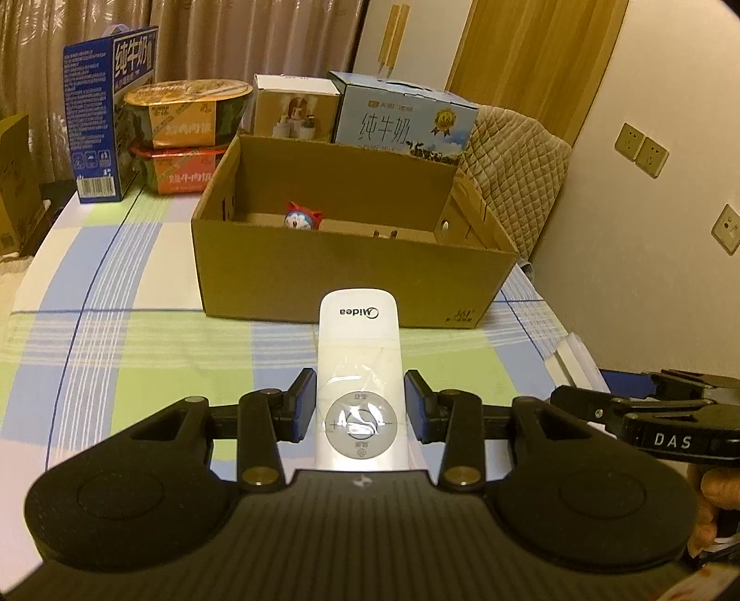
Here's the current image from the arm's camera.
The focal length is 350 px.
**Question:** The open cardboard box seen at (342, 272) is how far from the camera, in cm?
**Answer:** 33.1 cm

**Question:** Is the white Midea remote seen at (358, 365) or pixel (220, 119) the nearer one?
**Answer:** the white Midea remote seen at (358, 365)

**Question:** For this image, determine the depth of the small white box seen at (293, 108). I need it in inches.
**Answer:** 18.7 in

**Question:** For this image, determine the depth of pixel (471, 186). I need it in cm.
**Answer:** 44.7 cm

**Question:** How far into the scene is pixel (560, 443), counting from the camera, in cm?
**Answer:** 6.4 cm

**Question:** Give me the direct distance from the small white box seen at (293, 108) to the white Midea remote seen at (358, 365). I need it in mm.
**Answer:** 464 mm

